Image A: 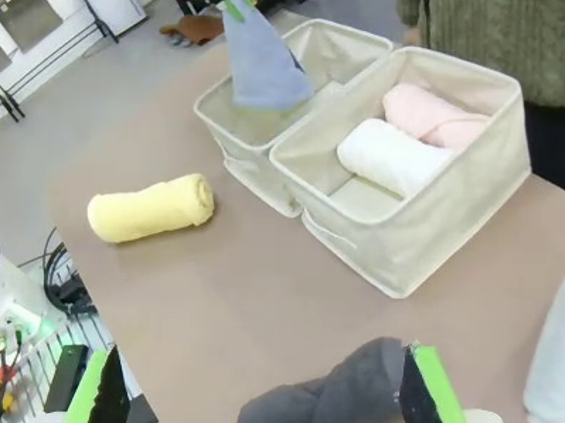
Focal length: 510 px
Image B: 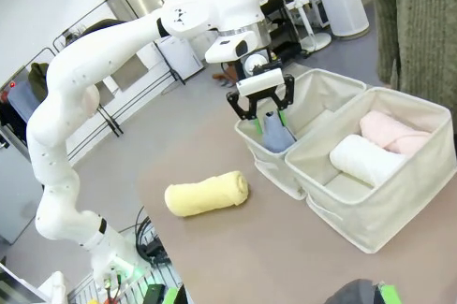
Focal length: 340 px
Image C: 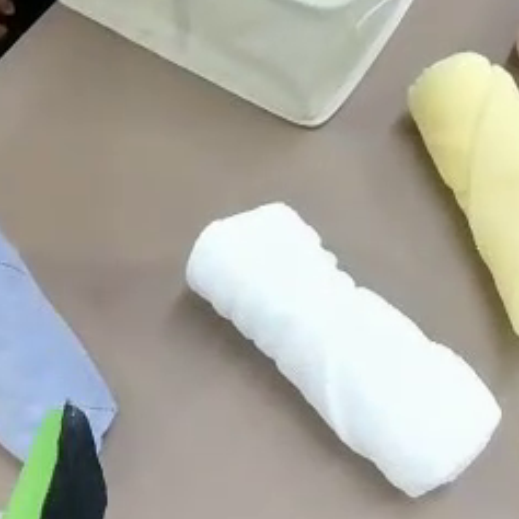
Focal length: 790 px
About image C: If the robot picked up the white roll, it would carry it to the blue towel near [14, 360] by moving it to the left in the frame.
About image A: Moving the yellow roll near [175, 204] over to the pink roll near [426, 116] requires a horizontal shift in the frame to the right.
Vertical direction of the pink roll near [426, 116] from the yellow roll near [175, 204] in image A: up
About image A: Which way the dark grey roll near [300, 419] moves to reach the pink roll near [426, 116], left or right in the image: right.
